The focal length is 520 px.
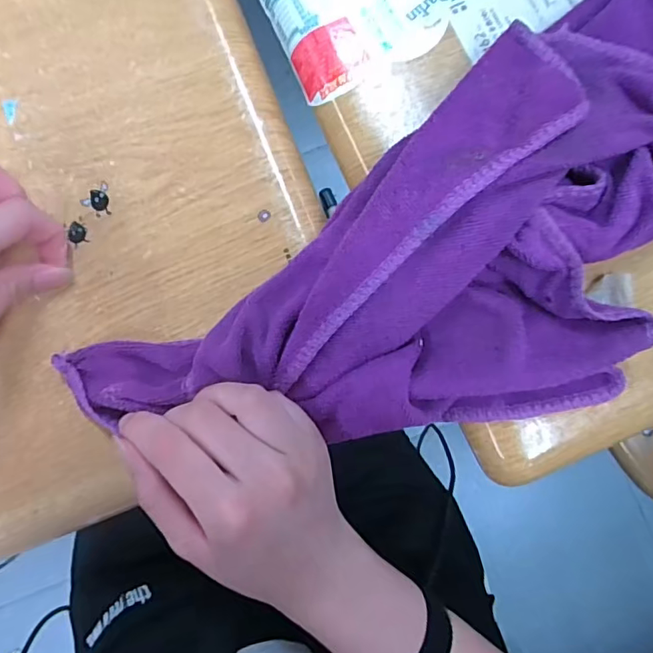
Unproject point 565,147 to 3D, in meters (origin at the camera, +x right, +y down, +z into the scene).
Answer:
(0.098, -0.073, 0.208)

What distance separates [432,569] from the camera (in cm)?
42.5

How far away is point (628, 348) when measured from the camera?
0.212 metres

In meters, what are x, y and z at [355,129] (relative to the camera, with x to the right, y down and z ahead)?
(0.015, -0.099, 0.257)

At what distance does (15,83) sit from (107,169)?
7.3 centimetres

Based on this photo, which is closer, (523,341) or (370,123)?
(523,341)

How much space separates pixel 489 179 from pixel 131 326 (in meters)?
0.184

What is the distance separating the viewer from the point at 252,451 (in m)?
0.217

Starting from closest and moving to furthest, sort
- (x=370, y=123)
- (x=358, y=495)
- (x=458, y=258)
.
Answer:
(x=458, y=258), (x=370, y=123), (x=358, y=495)

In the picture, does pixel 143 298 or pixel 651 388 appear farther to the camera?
pixel 143 298

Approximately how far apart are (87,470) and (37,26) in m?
0.241

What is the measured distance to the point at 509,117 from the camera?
0.700 feet

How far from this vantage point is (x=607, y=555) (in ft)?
3.228

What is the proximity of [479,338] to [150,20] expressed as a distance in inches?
9.60

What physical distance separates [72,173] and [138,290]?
0.073 metres

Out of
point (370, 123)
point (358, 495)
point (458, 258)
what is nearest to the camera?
point (458, 258)

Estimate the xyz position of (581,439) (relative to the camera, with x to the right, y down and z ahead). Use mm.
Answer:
(116, 51, 235)

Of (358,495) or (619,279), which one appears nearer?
(619,279)

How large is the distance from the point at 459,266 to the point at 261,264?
10.1 centimetres

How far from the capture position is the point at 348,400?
23.8 cm

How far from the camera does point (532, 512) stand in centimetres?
97.4

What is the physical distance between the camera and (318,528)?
0.796 ft

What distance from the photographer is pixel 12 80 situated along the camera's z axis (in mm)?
278
